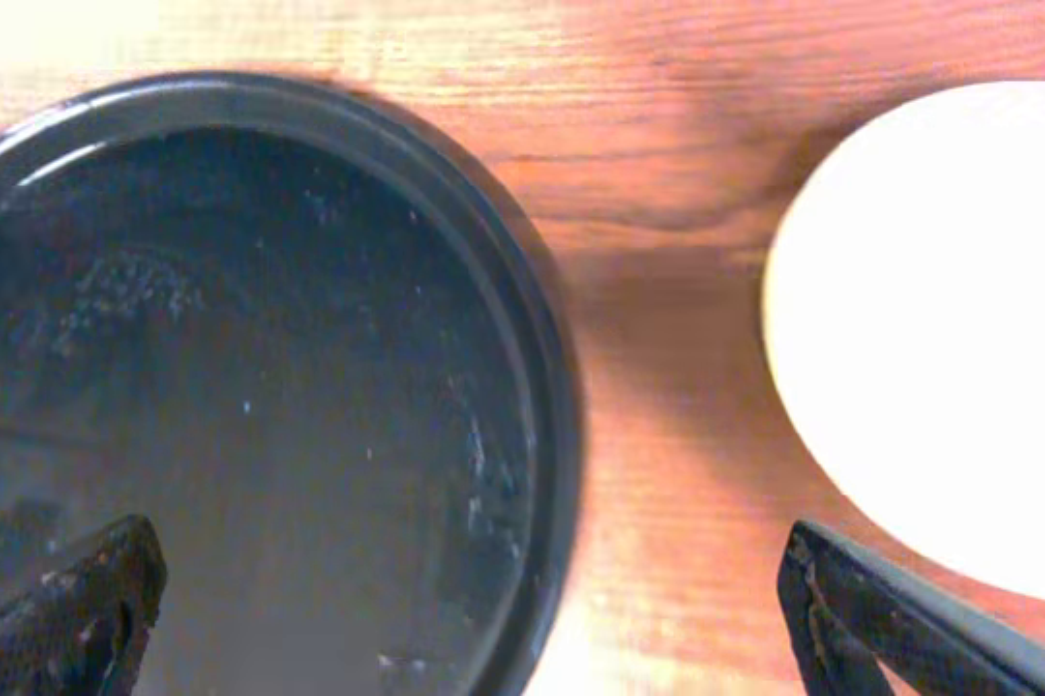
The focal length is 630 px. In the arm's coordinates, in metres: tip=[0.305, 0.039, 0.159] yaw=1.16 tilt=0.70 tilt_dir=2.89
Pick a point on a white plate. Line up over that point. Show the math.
White plate: at (951, 329)
Spot straight below the gripper: (516, 538)
Offset right in the picture ≈ 0.174 m
Offset up in the picture ≈ 0.082 m
Picture right, in the arm's axes = (cos(yaw), sin(yaw)) = (cos(1.16), sin(1.16)) = (0.399, 0.917)
Picture up, in the arm's axes = (-sin(yaw), cos(yaw)) = (-0.917, 0.399)
Move = offset right * picture right + offset up * picture up = 0.174 * (0.399, 0.917) + 0.082 * (-0.917, 0.399) = (-0.006, 0.192) m
Target = tip + move = (0.305, 0.039) + (-0.006, 0.192) = (0.299, 0.231) m
Length of the move = sqrt((-0.006)^2 + 0.192^2) = 0.192 m
Already lined up (within 0.02 m)? 0.192 >= 0.02, so no
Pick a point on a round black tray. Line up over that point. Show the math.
Round black tray: at (235, 387)
Spot straight below the gripper: (516, 538)
Offset right in the picture ≈ -0.124 m
Offset up in the picture ≈ 0.063 m
Picture right, in the arm's axes = (cos(yaw), sin(yaw)) = (cos(1.16), sin(1.16)) = (0.399, 0.917)
Picture up, in the arm's axes = (-sin(yaw), cos(yaw)) = (-0.917, 0.399)
Move = offset right * picture right + offset up * picture up = -0.124 * (0.399, 0.917) + 0.063 * (-0.917, 0.399) = (-0.107, -0.089) m
Target = tip + move = (0.305, 0.039) + (-0.107, -0.089) = (0.198, -0.050) m
Length of the move = sqrt((-0.107)^2 + (-0.089)^2) = 0.139 m
Already lined up (within 0.02 m)? 0.139 >= 0.02, so no
